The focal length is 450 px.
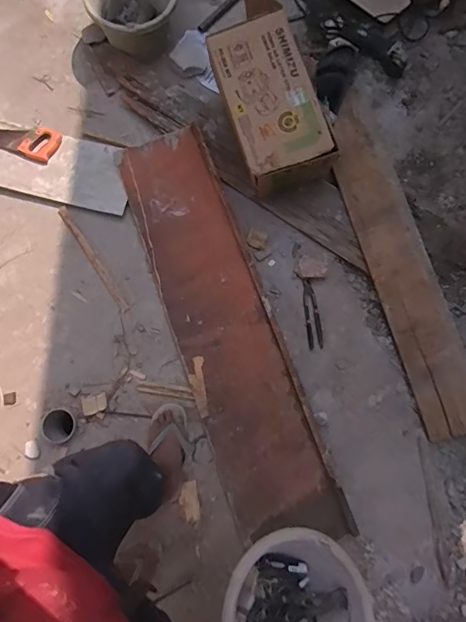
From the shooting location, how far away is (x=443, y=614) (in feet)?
4.52

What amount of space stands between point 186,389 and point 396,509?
71.7 centimetres

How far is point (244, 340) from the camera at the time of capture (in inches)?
54.60

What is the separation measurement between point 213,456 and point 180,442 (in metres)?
0.10

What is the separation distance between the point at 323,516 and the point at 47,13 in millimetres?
1905

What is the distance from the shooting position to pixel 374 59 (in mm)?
1521

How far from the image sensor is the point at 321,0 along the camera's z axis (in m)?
1.63

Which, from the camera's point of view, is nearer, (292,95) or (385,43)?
(292,95)

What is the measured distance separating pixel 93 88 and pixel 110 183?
1.246ft

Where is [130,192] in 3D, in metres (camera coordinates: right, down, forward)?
(-0.343, -0.394, 1.467)

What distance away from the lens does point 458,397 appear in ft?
4.76

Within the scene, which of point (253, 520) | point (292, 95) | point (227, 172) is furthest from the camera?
point (227, 172)

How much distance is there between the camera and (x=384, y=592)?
4.439 ft

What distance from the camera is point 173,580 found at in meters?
1.32

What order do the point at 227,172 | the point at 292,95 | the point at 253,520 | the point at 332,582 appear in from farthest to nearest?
the point at 227,172
the point at 253,520
the point at 292,95
the point at 332,582

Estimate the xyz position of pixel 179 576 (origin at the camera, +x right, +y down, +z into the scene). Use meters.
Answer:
(-0.154, 0.742, 1.323)

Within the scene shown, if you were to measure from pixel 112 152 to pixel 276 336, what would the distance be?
82.1cm

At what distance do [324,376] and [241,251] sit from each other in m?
0.47

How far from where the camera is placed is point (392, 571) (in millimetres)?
1364

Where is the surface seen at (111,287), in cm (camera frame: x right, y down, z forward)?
(-39.2, -7.8, 143.3)

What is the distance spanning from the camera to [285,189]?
57.61 inches

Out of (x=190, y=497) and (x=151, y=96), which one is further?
(x=151, y=96)

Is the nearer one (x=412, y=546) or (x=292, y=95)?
(x=292, y=95)
